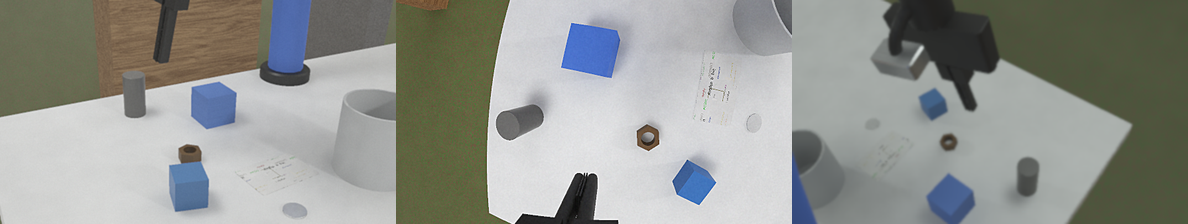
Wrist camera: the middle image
The estimated depth of the coin near (753, 123) from the camera is 0.21 m.
The depth of the cylinder near (518, 121) is 0.20 m.
The straight-line distance between the surface at (489, 11) and the cylinder near (518, 121) is 1.02 m.
The surface at (489, 11) is at a depth of 0.92 m.
The z-distance from the camera to the surface at (559, 5) is 0.24 m.
